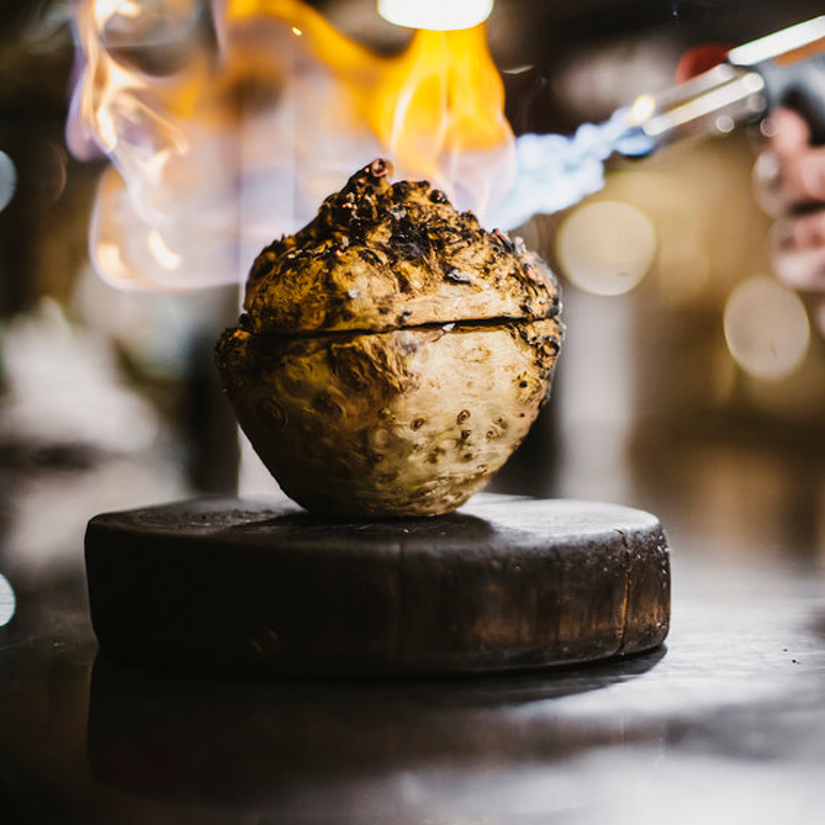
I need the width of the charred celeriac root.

around 0.104 meters

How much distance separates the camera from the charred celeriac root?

around 0.489 meters

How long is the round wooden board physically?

around 0.176 meters

